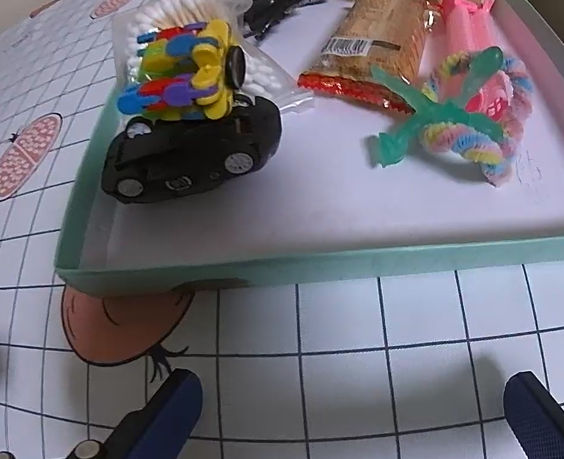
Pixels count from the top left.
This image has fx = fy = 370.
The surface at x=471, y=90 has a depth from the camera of 4.6 inches.
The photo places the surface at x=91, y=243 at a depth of 5.4 inches.
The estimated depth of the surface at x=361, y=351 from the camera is 4.4 inches.
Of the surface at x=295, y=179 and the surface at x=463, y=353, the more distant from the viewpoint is the surface at x=295, y=179.
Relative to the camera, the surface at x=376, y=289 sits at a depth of 4.7 inches.
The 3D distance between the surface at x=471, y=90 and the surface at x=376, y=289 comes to 3.3 inches.
